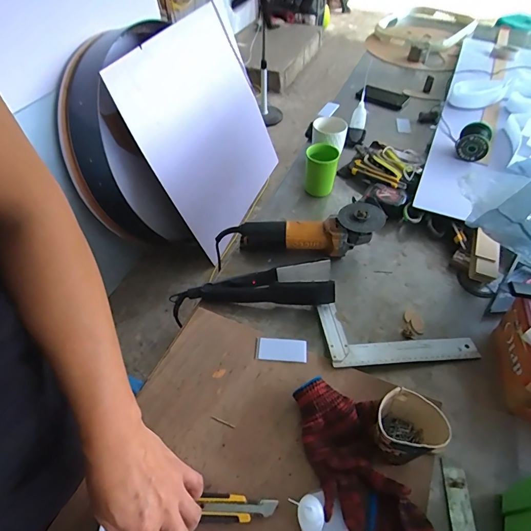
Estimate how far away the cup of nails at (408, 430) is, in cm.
48.8
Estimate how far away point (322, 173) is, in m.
0.841
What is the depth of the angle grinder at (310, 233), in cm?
76.4
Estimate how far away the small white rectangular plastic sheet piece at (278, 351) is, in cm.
60.8
